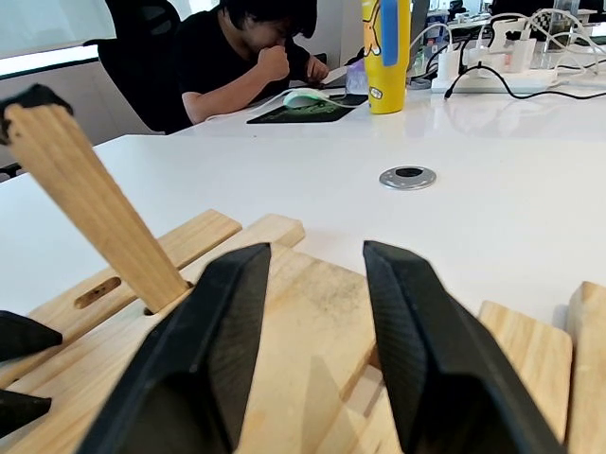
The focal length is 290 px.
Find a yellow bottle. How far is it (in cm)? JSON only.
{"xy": [385, 18], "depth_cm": 45.7}
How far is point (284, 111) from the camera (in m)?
0.758
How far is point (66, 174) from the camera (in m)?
0.127
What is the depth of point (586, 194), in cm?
23.2
